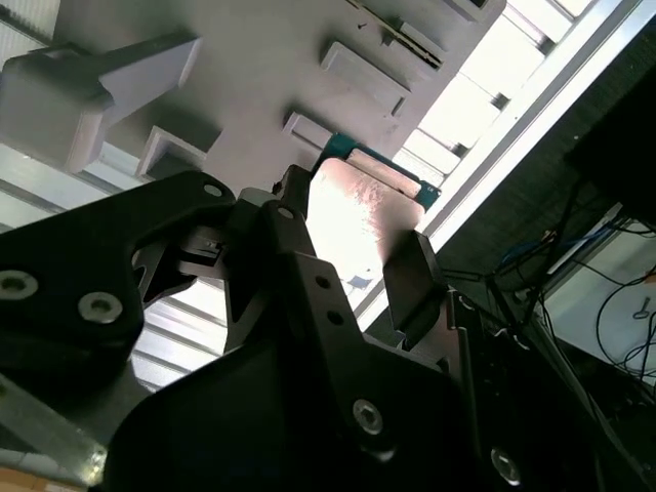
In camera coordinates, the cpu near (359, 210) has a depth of 15 cm.
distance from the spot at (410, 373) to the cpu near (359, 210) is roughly 7 cm
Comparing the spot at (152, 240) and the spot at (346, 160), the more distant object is the spot at (346, 160).
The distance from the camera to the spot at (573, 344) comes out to 138 cm.
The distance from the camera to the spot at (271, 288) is 9 cm.
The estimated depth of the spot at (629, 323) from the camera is 132 cm.
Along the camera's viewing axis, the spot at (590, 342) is 138 cm out.
